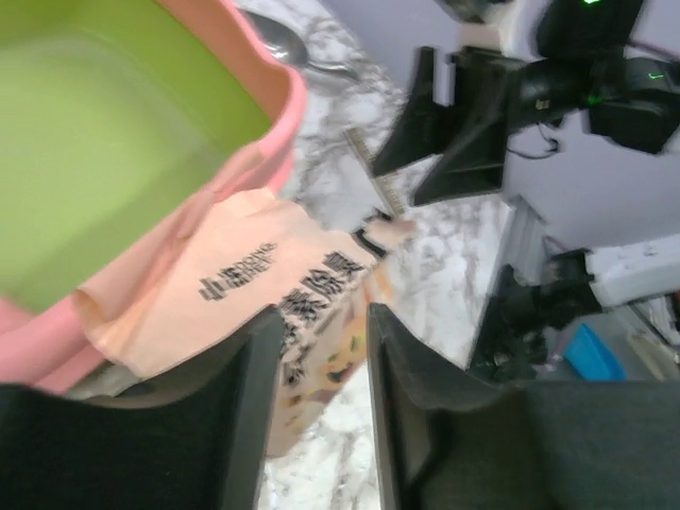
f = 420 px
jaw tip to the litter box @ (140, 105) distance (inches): 15.1
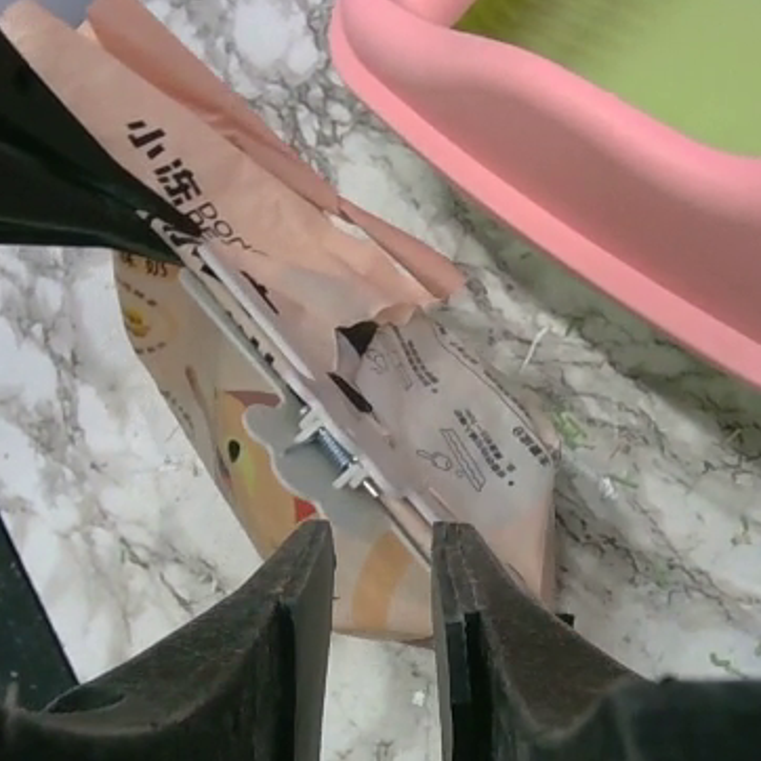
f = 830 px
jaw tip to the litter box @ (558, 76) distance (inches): 6.9
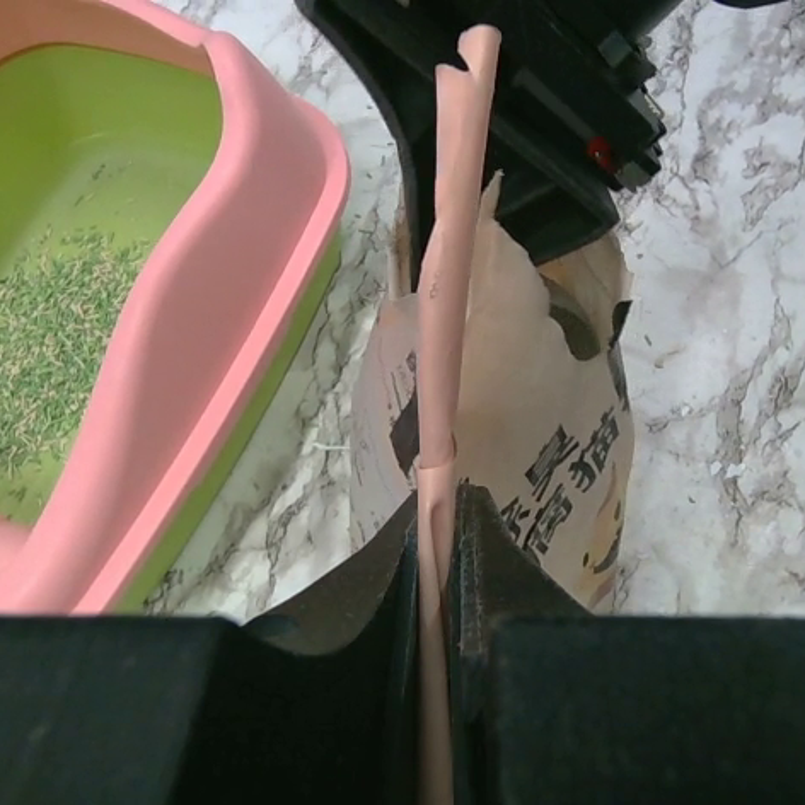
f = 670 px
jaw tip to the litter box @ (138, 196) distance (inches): 17.6
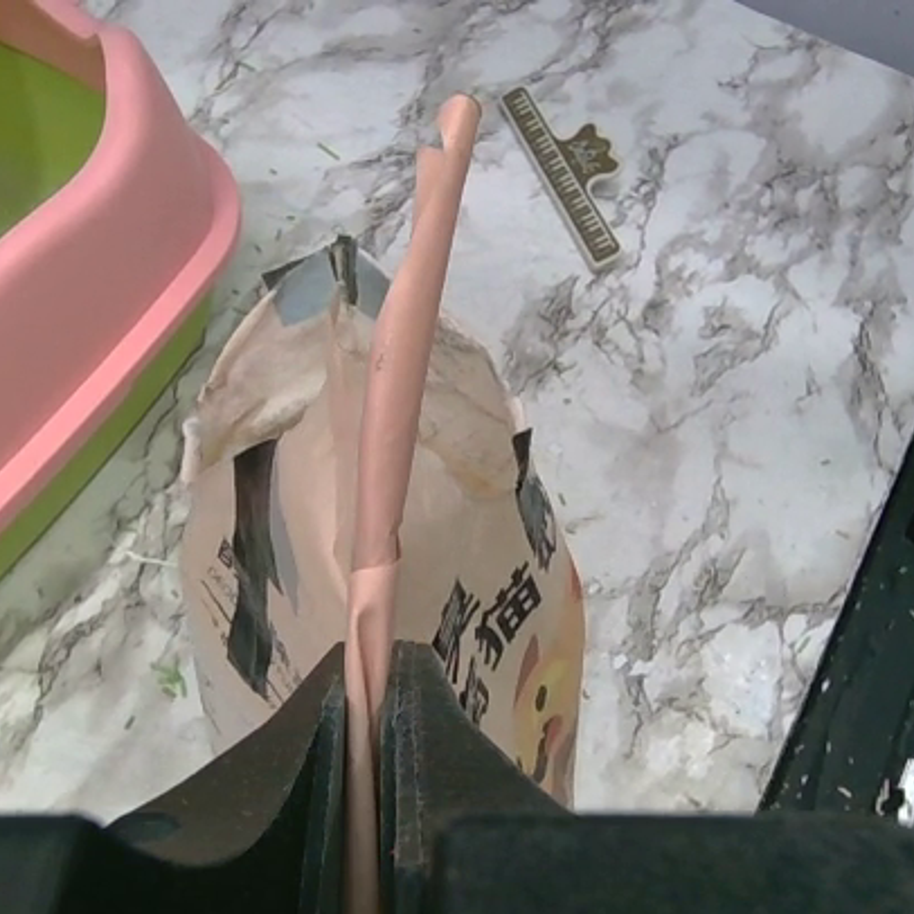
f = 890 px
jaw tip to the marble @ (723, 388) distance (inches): 15.5
